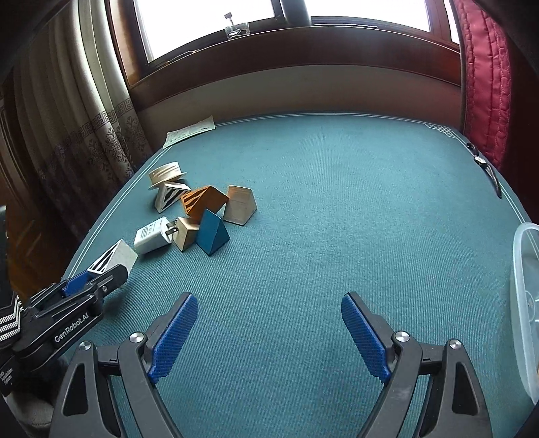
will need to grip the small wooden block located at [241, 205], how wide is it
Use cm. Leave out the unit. 3.4
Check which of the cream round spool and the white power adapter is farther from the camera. cream round spool
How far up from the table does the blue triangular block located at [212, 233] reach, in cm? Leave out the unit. 2.5
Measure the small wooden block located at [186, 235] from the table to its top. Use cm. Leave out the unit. 1.9
